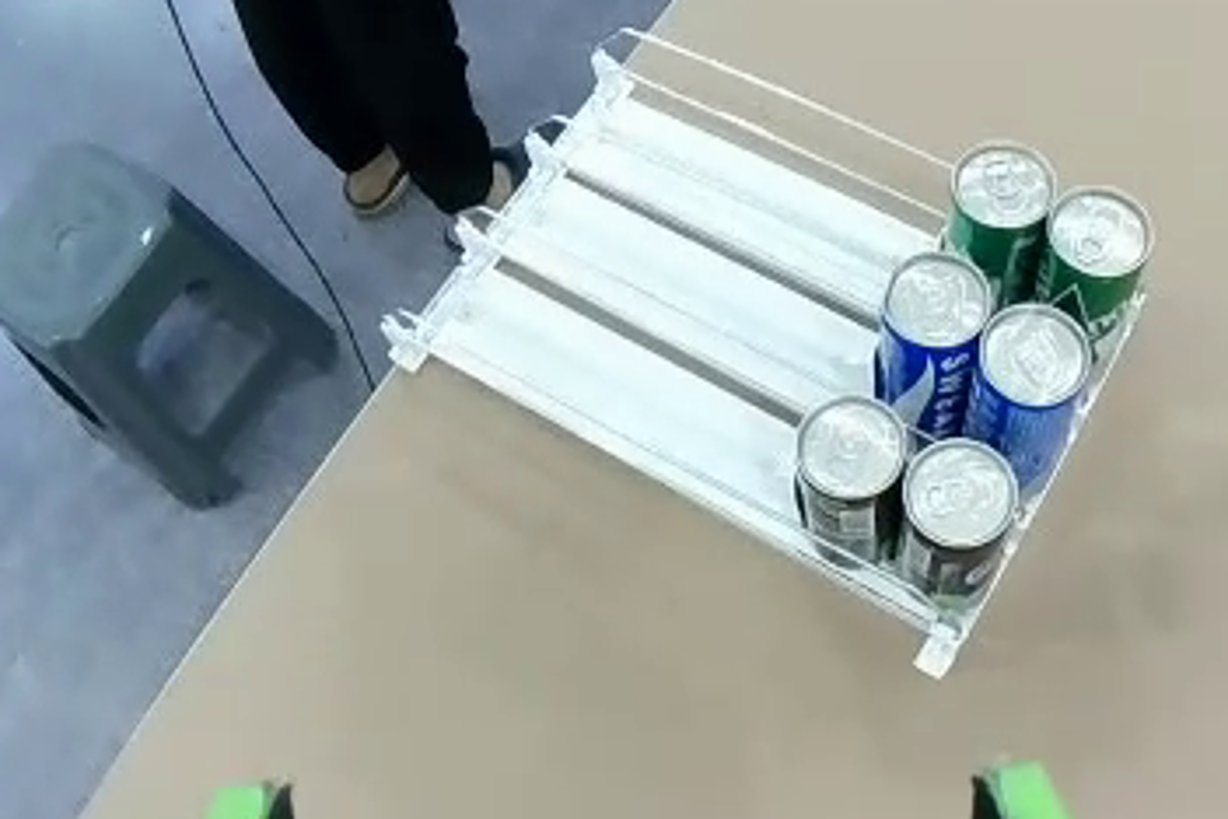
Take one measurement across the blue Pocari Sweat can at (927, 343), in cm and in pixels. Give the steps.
Real span ~ 4.4 cm
Opposite edges: (883, 333), (974, 355)
Apparent span = sqrt((974 - 883)**2 + (355 - 333)**2) = 94 px
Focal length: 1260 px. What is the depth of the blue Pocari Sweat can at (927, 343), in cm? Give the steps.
Distance = focal length * real span / apparent span = 1260 * 4.4 / 94 = 59.0 cm
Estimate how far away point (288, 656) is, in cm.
70.1
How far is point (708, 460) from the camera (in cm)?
70.5
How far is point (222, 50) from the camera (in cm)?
215.6
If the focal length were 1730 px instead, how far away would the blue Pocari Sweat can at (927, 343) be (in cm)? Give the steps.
Distance = focal length * real span / apparent span = 1730 * 4.4 / 94 = 81.0 cm
